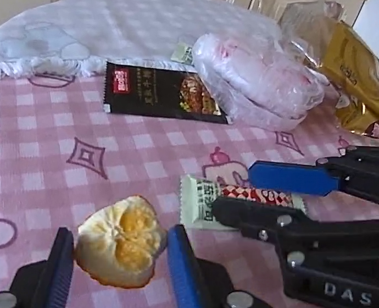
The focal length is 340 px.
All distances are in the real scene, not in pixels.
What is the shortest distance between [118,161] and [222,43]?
134 millimetres

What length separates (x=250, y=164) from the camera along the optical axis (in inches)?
9.27

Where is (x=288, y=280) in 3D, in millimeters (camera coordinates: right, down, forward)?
(40, 48, 123)

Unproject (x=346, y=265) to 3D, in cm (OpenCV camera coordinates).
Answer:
(6.1, 4.1, 11.5)

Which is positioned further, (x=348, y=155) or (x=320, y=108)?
(x=320, y=108)

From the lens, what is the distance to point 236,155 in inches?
9.32

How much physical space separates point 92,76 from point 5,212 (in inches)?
5.34

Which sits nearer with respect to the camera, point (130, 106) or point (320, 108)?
point (130, 106)

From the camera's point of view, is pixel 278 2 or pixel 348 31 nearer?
pixel 348 31

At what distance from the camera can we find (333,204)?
0.235 m

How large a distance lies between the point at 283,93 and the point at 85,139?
15.5 cm

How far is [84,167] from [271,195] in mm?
120

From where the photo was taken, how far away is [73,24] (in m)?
0.301

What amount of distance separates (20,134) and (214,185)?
0.124m

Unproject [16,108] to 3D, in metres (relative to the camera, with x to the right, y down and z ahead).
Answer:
(-0.113, -0.031, 0.203)

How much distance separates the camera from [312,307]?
6.61 inches

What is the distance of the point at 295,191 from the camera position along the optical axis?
0.209m

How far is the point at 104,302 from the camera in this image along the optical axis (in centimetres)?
13.8

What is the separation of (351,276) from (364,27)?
1.082 metres

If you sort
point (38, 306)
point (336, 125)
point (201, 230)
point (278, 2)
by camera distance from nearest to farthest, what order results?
point (38, 306) → point (201, 230) → point (336, 125) → point (278, 2)

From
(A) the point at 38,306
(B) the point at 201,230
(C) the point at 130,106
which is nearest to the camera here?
(A) the point at 38,306

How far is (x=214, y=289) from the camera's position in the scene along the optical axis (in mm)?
88

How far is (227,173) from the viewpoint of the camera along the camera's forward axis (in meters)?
0.221
